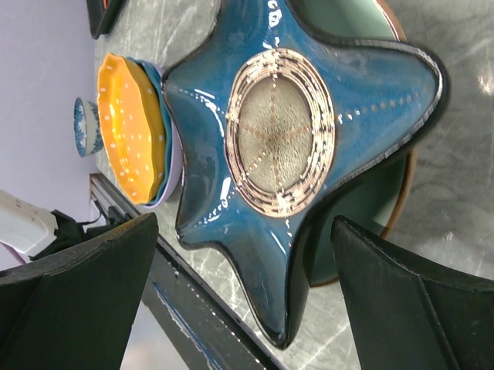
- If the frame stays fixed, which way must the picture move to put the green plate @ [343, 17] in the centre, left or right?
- left
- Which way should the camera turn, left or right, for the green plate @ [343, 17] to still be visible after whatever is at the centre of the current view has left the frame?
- right
